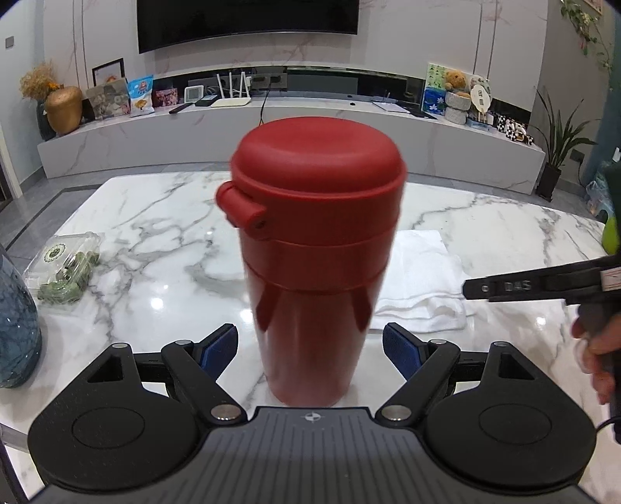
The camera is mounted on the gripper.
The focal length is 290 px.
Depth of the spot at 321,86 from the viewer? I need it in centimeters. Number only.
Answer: 133.1
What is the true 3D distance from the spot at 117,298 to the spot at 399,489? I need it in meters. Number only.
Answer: 0.292
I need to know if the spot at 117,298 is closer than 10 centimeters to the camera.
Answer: No.
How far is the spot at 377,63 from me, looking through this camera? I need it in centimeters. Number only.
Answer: 121.0
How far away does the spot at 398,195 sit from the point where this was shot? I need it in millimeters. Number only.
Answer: 83
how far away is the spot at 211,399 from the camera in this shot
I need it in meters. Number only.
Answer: 0.065
